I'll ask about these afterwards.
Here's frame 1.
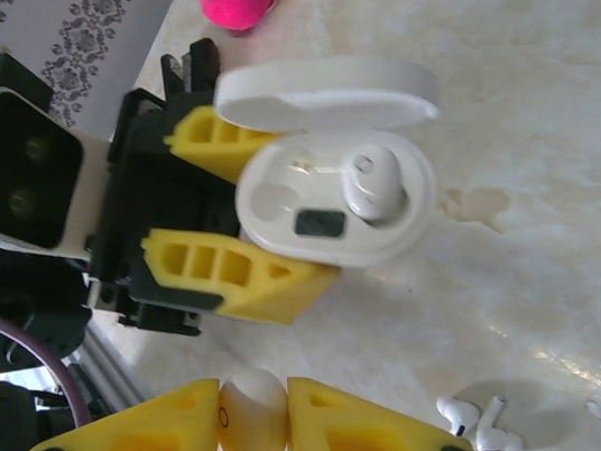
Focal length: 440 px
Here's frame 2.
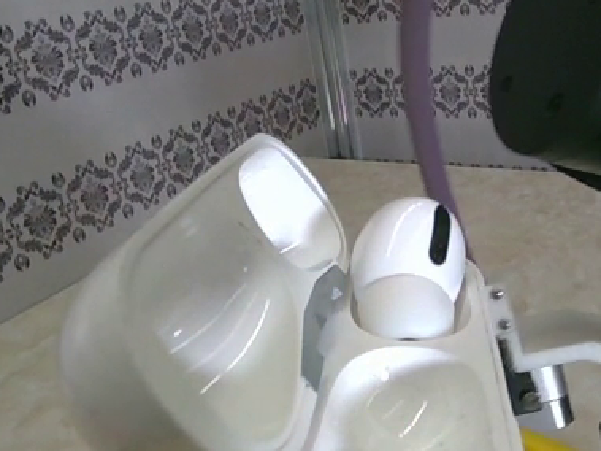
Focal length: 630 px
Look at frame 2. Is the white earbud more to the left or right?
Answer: right
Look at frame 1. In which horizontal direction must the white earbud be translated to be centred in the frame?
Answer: left
